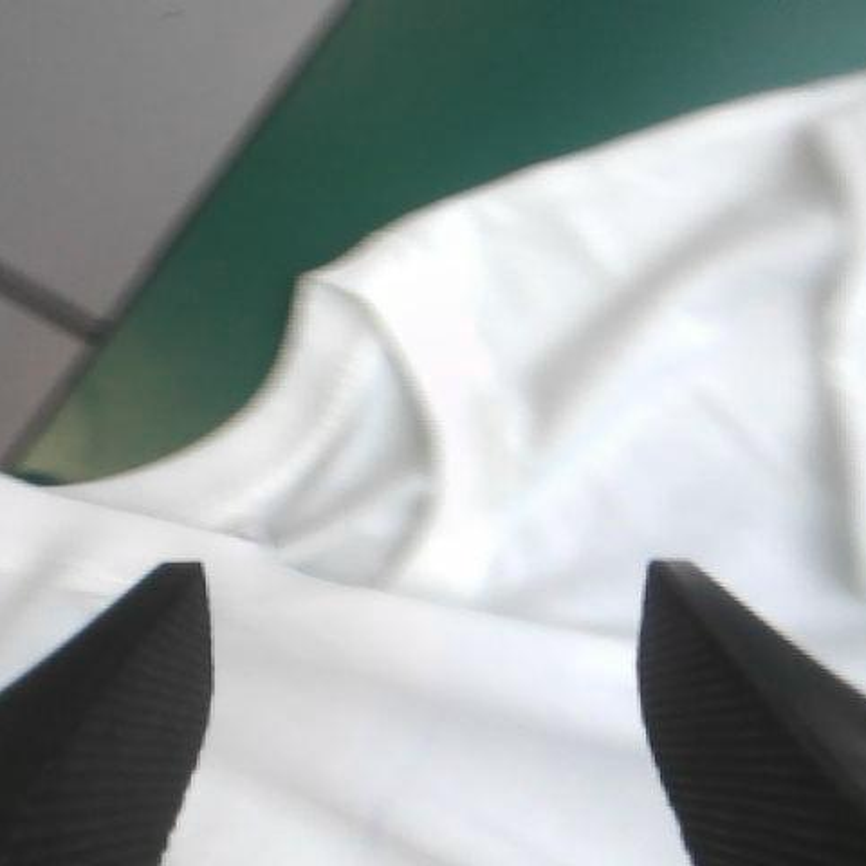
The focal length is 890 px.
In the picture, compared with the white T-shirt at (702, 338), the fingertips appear lower.
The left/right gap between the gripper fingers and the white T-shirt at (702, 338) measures 0.092 m to the right.
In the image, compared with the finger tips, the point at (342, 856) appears lower.
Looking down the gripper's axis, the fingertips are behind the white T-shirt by 0.182 m.
